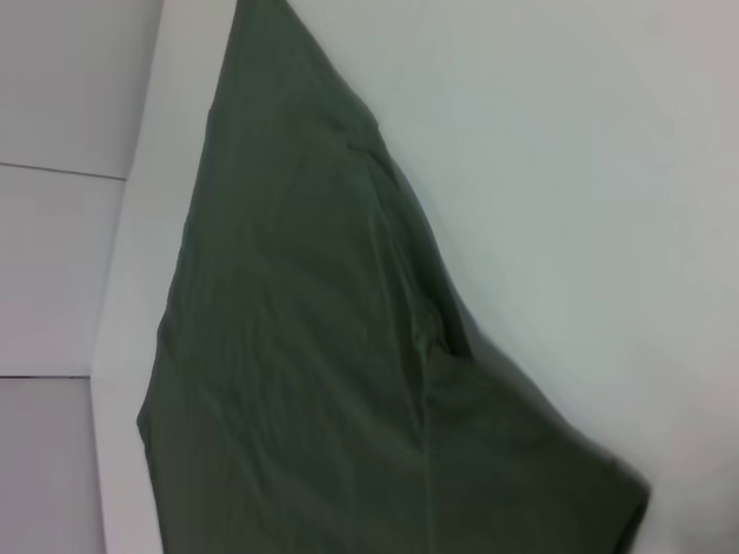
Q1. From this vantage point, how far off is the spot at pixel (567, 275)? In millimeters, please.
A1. 239 mm

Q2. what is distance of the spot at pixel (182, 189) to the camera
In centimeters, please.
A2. 73.0 cm

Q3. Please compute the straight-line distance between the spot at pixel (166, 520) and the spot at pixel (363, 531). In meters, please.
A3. 0.421 m

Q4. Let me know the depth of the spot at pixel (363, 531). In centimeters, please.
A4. 34.7 cm

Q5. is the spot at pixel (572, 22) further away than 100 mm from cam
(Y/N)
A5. Y

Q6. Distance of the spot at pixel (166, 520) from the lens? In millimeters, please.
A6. 702 mm

